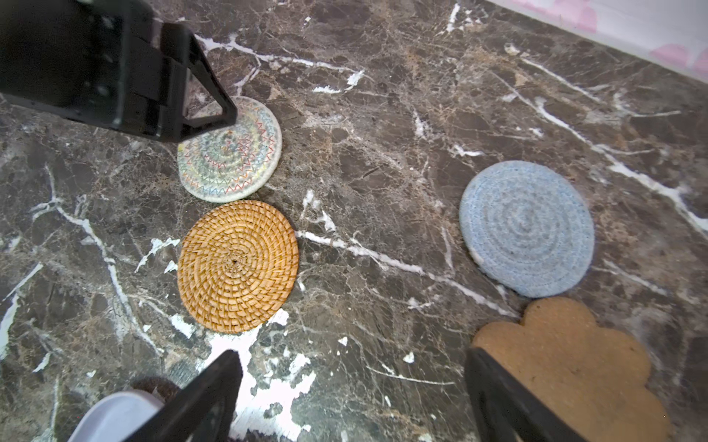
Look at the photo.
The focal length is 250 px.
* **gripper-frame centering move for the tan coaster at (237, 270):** Left 9.6 centimetres, then down 4.5 centimetres
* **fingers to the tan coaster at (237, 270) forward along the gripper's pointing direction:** 11.2 centimetres
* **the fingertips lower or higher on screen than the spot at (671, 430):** Higher
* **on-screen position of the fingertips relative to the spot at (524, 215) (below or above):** Below
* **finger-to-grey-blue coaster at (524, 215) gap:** 19.4 centimetres
